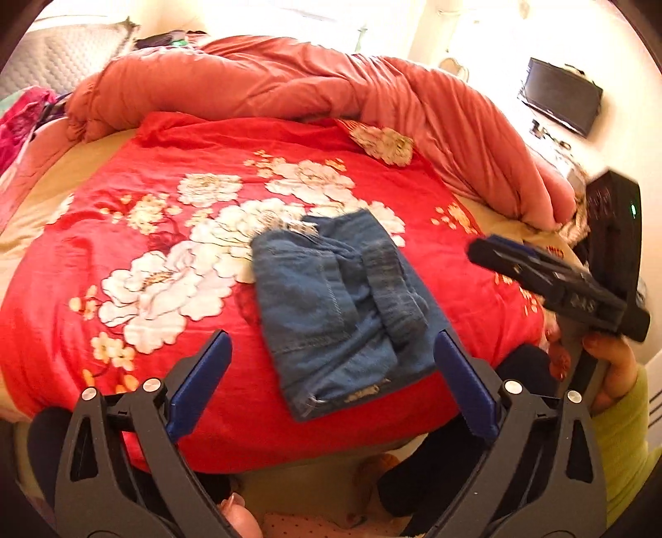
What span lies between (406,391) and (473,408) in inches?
6.77

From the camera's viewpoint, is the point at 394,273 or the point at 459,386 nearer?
the point at 459,386

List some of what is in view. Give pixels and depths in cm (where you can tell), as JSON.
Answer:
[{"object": "red floral blanket", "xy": [186, 265], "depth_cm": 24.9}, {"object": "dark screen", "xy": [563, 95]}, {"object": "blue denim pants", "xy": [343, 306], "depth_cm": 20.1}]

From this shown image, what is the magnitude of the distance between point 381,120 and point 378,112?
2.3 centimetres

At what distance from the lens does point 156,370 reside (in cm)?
16.3

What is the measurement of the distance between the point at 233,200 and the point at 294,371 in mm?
286

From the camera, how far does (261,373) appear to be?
0.629ft

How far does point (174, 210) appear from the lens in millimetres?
319

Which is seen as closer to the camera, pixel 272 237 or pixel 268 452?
pixel 268 452

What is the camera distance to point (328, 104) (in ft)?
1.859

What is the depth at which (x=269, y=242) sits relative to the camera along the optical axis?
0.814ft

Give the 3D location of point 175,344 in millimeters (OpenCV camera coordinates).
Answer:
(-133, 68, 182)

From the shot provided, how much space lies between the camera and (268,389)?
186mm

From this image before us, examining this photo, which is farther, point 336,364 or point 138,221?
point 138,221

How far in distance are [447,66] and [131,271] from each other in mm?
3391

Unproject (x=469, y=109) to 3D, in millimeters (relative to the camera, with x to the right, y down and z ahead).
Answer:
(366, -407, 507)

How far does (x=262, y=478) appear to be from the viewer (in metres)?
0.441

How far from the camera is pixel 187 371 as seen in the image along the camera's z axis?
0.076 m
